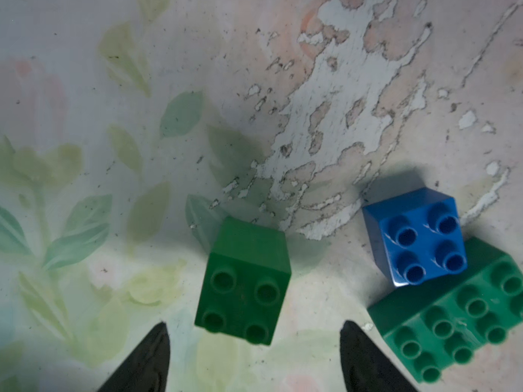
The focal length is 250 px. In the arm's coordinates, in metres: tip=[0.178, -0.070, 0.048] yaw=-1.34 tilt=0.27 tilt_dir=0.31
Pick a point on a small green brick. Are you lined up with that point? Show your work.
Small green brick: at (242, 284)
Going straight down, the gripper lands at: (254, 320)
Gap right in the picture ≈ -0.005 m
Gap up in the picture ≈ 0.013 m
Picture right, in the arm's axes = (cos(yaw), sin(yaw)) = (cos(-1.34), sin(-1.34)) = (0.229, -0.973)
Picture up, in the arm's axes = (-sin(yaw), cos(yaw)) = (0.973, 0.229)
Move = gap right × picture right + gap up × picture up = -0.005 × (0.229, -0.973) + 0.013 × (0.973, 0.229) = (0.012, 0.008) m
Goal = tip + move = (0.178, -0.070) + (0.012, 0.008) = (0.190, -0.062) m
Length of the move = √(0.012² + 0.008²) = 0.014 m
Lined up (within 0.02 m)? 0.014 < 0.02, so yes
